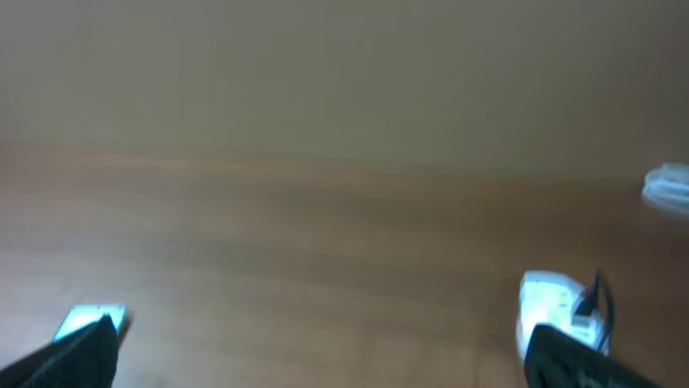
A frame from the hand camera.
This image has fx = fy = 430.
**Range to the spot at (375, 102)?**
23.9 inches

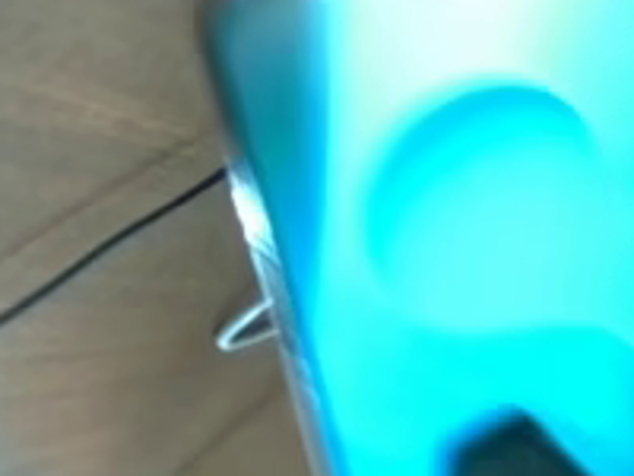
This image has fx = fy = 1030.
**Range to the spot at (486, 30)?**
6.0 inches

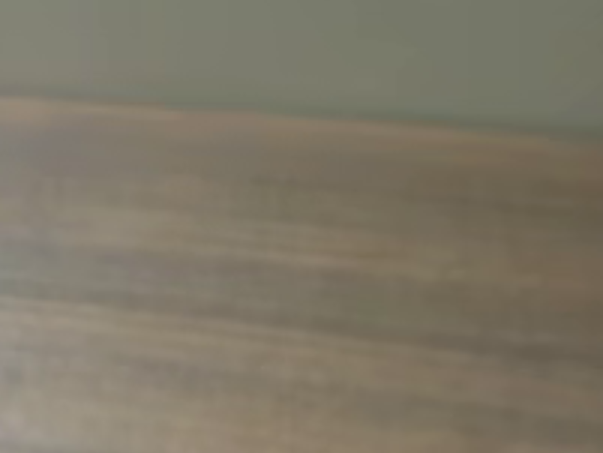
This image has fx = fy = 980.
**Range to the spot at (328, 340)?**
18.3 inches

